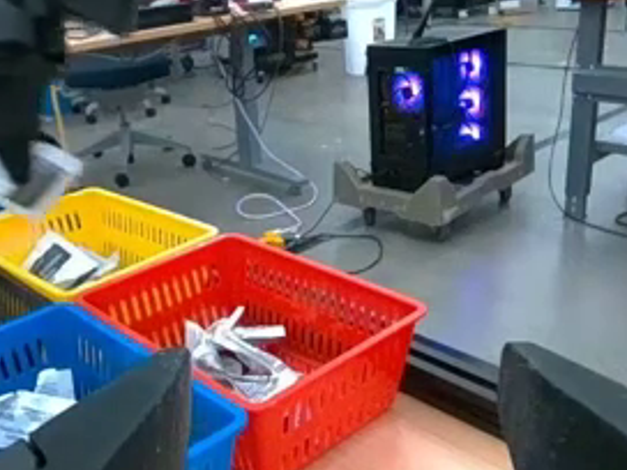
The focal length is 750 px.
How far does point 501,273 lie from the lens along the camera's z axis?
2.506 m

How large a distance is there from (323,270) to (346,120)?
4023 mm

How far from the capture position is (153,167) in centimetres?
395.0

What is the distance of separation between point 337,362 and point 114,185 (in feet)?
11.687

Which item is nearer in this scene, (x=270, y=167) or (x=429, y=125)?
(x=429, y=125)

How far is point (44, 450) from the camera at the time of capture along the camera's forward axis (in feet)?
0.227

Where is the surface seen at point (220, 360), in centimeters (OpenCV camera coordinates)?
(-4.8, 6.4, 37.6)

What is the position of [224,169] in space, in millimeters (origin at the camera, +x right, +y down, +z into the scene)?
(-447, -325, 3697)

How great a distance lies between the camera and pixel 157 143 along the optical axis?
4.093 metres

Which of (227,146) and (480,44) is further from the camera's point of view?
(227,146)

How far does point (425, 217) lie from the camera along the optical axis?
278.9cm

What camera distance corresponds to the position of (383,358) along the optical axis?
35.1cm

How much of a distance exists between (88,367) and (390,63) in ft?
8.170

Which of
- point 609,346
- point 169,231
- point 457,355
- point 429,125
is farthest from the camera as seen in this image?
point 429,125

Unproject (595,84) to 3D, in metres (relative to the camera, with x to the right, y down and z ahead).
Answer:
(0.931, -0.499, 2.529)

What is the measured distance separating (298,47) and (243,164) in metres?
1.801

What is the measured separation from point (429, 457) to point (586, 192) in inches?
108.13

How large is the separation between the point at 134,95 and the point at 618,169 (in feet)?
8.081

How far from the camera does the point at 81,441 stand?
71mm

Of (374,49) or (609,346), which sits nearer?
(609,346)

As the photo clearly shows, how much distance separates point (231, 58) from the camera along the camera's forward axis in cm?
335.7

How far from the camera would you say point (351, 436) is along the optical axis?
0.356 metres

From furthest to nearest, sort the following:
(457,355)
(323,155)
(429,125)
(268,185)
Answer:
(323,155) > (268,185) > (429,125) > (457,355)
